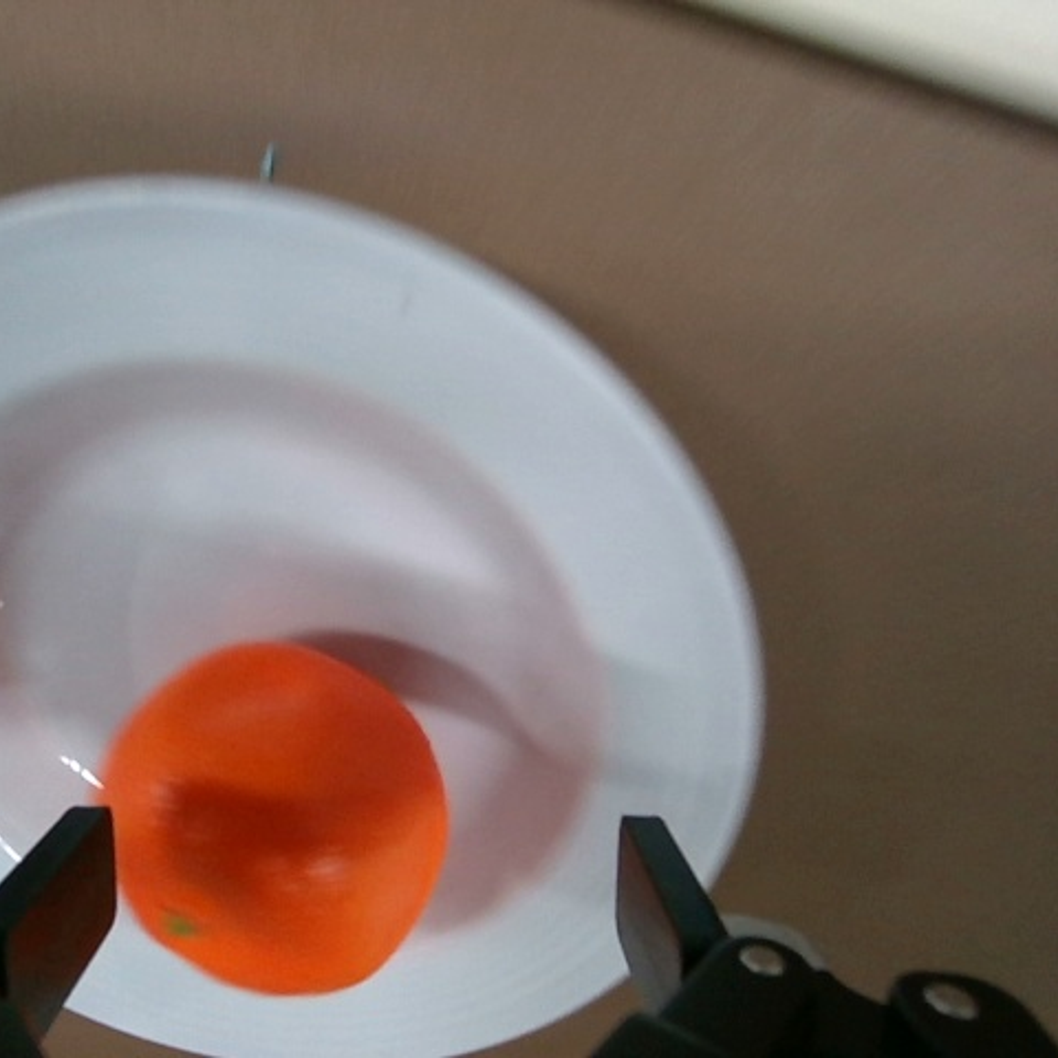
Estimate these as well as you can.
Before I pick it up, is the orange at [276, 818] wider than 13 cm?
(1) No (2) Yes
1
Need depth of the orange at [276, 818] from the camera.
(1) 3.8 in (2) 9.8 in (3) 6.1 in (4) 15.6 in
3
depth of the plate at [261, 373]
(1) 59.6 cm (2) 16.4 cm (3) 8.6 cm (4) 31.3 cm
2
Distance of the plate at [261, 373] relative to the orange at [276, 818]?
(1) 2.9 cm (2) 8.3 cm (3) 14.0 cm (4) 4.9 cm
2
